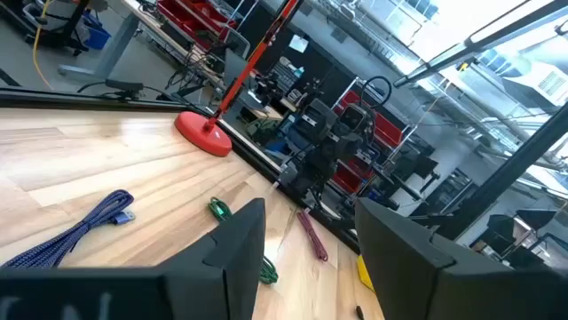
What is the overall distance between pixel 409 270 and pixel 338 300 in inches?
19.21

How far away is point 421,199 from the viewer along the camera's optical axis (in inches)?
179.60

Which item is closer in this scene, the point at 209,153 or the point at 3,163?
the point at 3,163

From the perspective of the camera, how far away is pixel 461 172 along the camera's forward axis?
465.0 centimetres

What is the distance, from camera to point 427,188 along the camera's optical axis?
4.78 meters

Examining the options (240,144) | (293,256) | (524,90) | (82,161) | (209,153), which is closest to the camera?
(82,161)

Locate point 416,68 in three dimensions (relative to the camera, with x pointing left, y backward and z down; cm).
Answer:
(-214.3, -469.7, -155.5)

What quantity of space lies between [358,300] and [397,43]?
5.07 metres

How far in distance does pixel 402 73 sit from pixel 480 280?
5356mm

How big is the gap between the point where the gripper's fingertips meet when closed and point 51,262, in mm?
251

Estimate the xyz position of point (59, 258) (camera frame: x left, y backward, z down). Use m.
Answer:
(0.195, -0.244, 0.082)

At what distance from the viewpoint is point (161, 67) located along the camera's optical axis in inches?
160.96

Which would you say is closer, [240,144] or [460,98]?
[240,144]

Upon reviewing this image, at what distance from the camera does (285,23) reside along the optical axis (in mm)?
584

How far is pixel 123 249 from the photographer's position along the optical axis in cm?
29.7

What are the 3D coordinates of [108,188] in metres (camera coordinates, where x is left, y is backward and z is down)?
(0.222, -0.356, 0.032)

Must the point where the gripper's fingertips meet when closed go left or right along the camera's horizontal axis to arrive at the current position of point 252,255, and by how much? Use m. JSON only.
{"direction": "left", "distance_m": 0.020}

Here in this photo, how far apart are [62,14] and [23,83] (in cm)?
88.2

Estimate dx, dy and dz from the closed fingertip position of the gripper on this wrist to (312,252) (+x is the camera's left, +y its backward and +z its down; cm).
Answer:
(-4.5, -48.7, 16.6)

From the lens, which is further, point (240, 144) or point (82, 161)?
point (240, 144)

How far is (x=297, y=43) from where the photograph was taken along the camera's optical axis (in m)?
5.06

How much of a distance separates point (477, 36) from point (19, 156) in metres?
3.84

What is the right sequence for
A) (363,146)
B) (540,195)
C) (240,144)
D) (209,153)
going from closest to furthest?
(363,146) < (209,153) < (240,144) < (540,195)

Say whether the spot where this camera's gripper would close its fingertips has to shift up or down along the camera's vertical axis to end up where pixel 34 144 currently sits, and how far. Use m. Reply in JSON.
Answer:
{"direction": "up", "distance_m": 0.040}

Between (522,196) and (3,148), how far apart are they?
226.72 inches

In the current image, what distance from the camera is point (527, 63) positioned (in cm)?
345.3

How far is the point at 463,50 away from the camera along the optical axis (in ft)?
10.81
